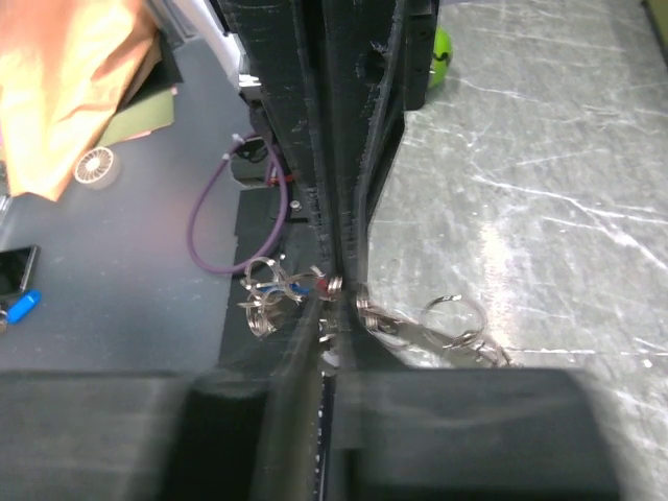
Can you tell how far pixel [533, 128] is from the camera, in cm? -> 48 centimetres
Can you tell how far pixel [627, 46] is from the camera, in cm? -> 51 centimetres
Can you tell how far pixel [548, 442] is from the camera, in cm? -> 3 centimetres
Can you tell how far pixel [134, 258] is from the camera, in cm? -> 52 centimetres
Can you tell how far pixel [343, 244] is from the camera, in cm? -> 14 centimetres
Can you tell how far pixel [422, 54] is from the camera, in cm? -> 15 centimetres
